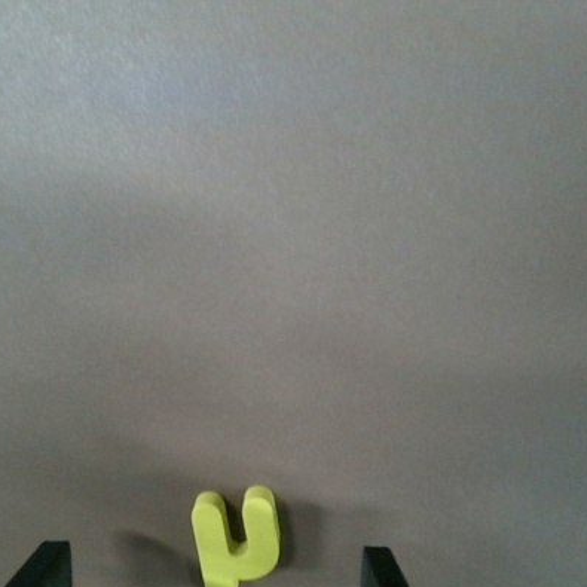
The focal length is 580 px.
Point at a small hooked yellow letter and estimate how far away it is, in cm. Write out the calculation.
Location: (226, 560)
Opposite edges: (198, 554), (279, 541)
Size in pixels = sqrt((279 - 198)**2 + (554 - 541)**2) = 82 px
Real size ~ 2.3 cm
Depth = focal length * real size / size in pixels = 580 * 2.3 / 82 = 16.3 cm
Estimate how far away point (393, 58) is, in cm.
13.8
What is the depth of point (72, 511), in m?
0.17
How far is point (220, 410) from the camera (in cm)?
15.9
